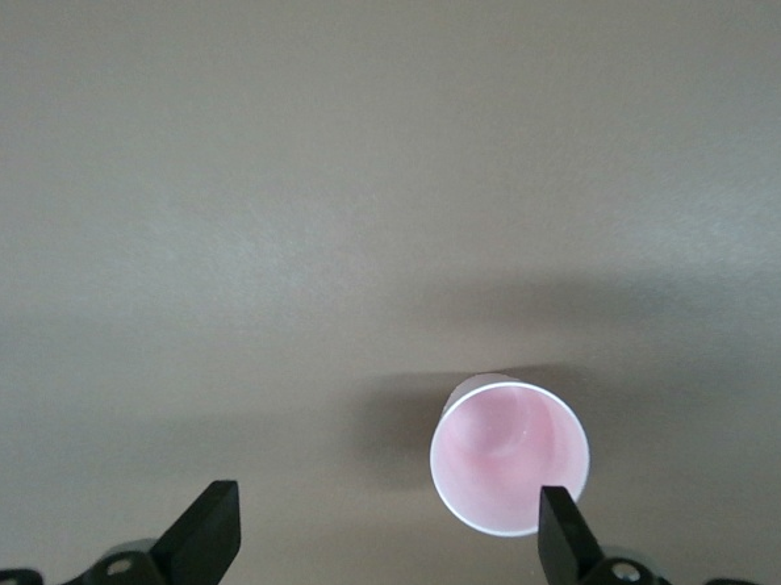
Operator: Which way is the pink cup, left or right of the gripper jaws? Answer in a sentence.
Robot: To grasp the pink cup, the jaws have to slide right.
Operator: How far must the end effector move forward until its tips are level with the pink cup? Answer in a sentence.
Robot: The approach depth from the fingertips to the pink cup is about 159 mm.
